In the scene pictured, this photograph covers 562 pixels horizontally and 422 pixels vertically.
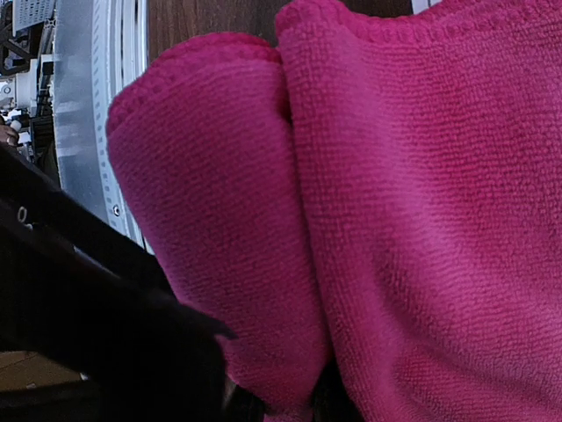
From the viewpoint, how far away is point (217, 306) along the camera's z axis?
58 mm

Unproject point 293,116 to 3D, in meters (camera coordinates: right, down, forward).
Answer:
(0.001, -0.016, 0.050)

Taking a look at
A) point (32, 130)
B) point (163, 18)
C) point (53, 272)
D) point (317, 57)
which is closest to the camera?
point (53, 272)

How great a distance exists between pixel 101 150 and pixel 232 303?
25.3 centimetres

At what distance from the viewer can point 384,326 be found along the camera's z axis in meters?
0.056

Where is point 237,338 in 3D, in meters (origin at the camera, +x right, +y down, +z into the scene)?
(-0.010, 0.028, 0.061)

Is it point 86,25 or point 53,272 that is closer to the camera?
point 53,272

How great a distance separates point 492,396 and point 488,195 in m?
0.053

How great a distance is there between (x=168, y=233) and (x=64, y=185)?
2.006 feet

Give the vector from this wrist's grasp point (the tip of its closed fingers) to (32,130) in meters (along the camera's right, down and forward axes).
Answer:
(-1.434, -0.499, 1.126)

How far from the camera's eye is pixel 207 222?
5.3 centimetres

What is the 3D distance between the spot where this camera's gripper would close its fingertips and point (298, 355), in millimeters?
38

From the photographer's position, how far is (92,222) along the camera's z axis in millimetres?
67

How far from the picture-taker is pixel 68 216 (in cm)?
6.4

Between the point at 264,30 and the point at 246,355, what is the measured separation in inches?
4.00

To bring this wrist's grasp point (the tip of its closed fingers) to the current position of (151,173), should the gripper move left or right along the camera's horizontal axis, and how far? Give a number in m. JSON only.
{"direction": "left", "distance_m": 0.026}

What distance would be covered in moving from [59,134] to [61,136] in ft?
0.118

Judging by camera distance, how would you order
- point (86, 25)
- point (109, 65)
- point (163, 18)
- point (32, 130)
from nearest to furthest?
point (163, 18) < point (109, 65) < point (86, 25) < point (32, 130)

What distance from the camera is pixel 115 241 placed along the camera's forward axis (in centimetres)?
6.9

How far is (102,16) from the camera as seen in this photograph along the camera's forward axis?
0.195m

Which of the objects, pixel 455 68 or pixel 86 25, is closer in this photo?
pixel 455 68

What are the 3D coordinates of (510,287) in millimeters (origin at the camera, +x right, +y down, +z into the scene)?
(49, 17, 50)

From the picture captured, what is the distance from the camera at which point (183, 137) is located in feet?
0.158

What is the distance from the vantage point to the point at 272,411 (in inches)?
2.76

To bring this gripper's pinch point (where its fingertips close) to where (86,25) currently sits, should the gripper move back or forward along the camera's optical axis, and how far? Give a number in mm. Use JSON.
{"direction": "forward", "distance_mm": 143}
